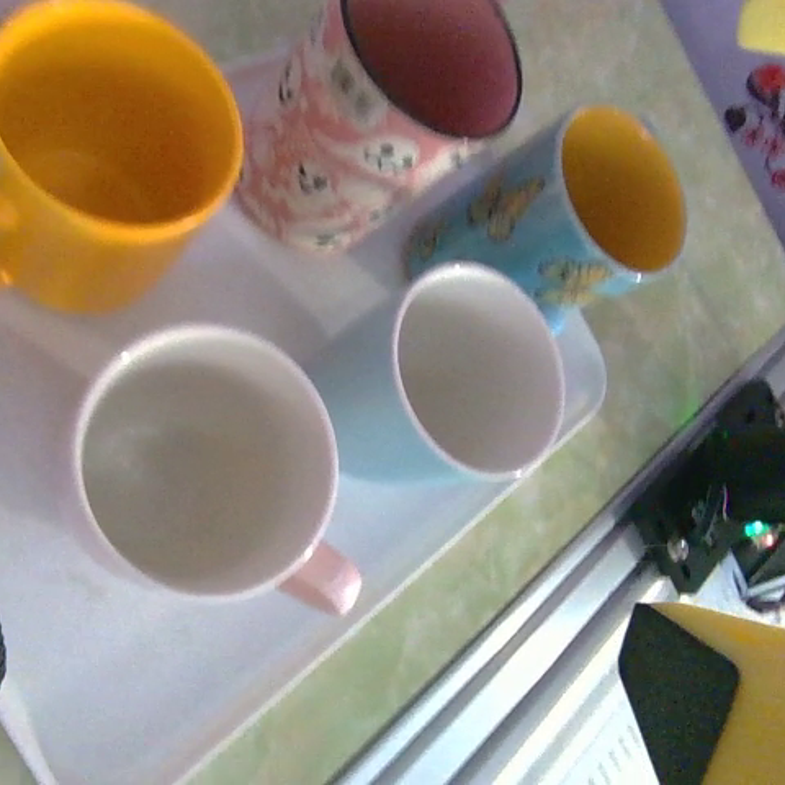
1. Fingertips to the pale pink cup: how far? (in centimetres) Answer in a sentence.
I'd put it at 18.2 centimeters.
